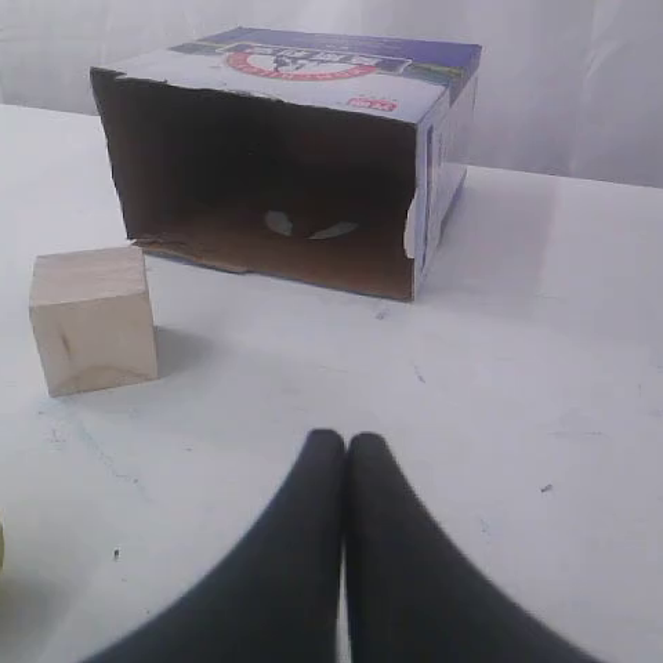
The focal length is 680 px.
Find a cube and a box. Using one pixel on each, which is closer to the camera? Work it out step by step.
Cube: pixel (89, 303), depth ~ 37.1 cm
Box: pixel (294, 155), depth ~ 67.7 cm
Depths: 37.1 < 67.7
Answer: cube
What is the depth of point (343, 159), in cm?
66.8
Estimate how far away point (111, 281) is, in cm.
38.8
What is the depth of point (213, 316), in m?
0.467
